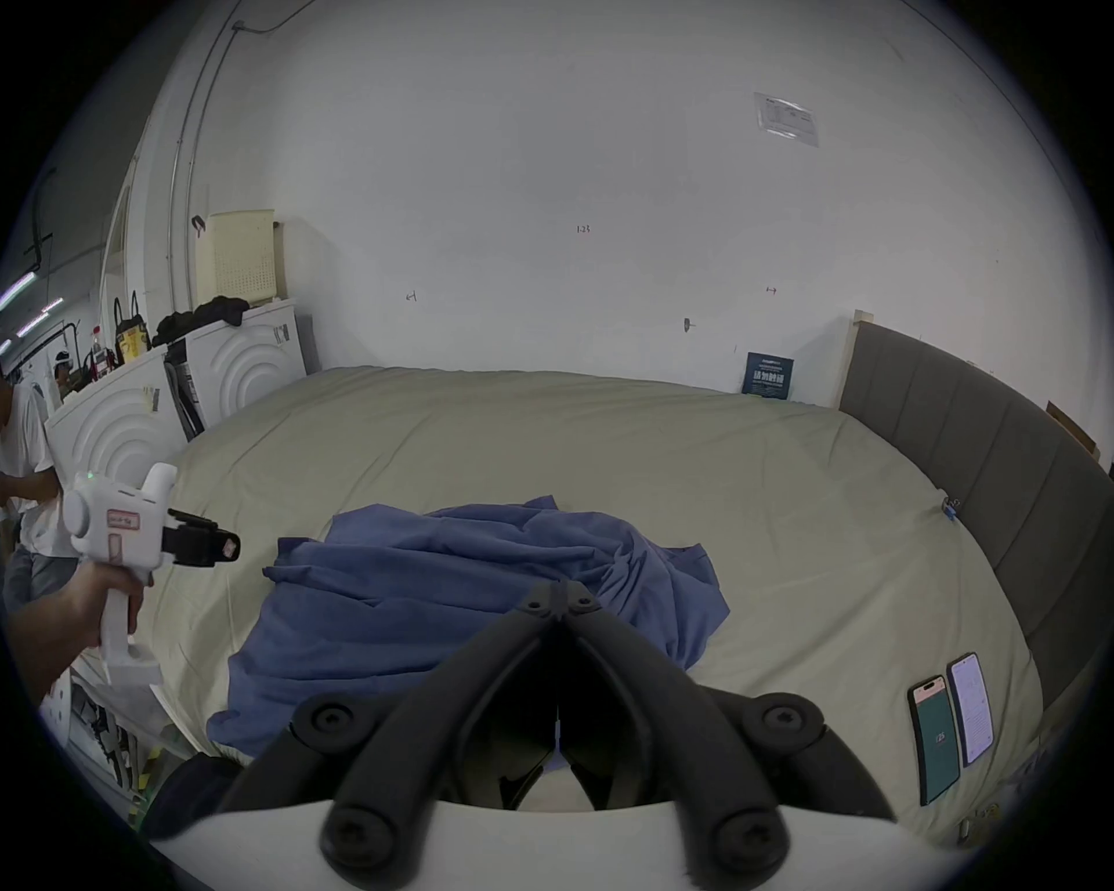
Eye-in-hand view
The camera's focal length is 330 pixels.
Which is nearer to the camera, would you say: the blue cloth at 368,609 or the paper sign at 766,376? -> the blue cloth
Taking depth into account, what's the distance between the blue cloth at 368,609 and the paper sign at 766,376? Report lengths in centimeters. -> 120.6 cm
